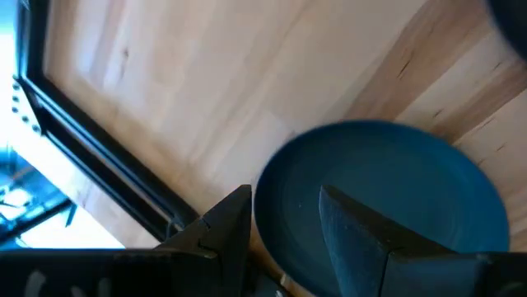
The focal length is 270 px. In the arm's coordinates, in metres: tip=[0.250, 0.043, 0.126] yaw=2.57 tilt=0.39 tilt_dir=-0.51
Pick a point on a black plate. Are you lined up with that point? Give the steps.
Black plate: pixel (390, 165)
Where the gripper would land: (334, 126)
Gap right in the image: about 0.046 m
Gap up in the image: about -0.035 m
Image right, in the arm's axes = (cos(yaw), sin(yaw)) = (cos(2.57), sin(2.57)) = (-0.841, 0.541)
Image up, in the arm's axes = (-sin(yaw), cos(yaw)) = (-0.541, -0.841)
Move = gap right * image right + gap up * image up = 0.046 * (-0.841, 0.541) + (-0.035) * (-0.541, -0.841) = (-0.020, 0.054) m
New position = tip + move = (0.250, 0.043) + (-0.020, 0.054) = (0.230, 0.097) m
Distance to move = sqrt((-0.020)^2 + 0.054^2) = 0.058 m
Lined up (within 0.02 m)? 0.058 >= 0.02, so no
